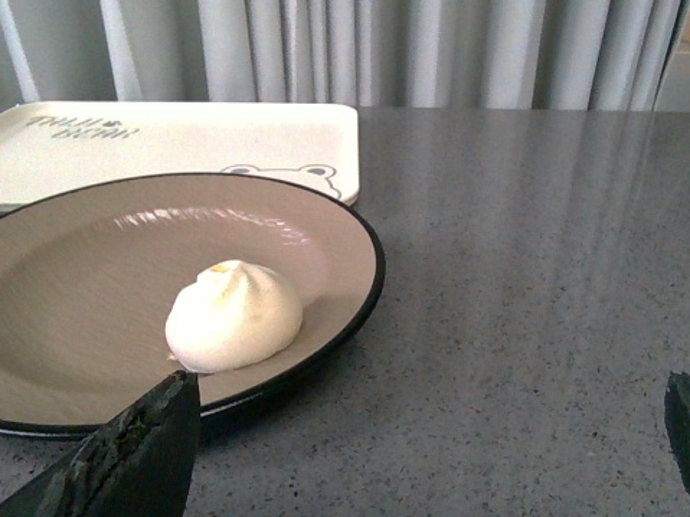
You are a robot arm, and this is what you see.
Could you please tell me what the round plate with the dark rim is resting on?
The round plate is resting on the speckled tabletop.
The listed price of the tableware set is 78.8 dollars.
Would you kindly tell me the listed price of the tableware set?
78.8 dollars
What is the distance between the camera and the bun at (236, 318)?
It's roughly 23.2 centimetres from the lens.
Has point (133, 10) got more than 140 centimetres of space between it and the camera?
no
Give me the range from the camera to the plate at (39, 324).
The depth is 29.0 centimetres.
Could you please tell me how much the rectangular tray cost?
Sorry, the photo can't show that.
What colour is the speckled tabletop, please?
Dark grey
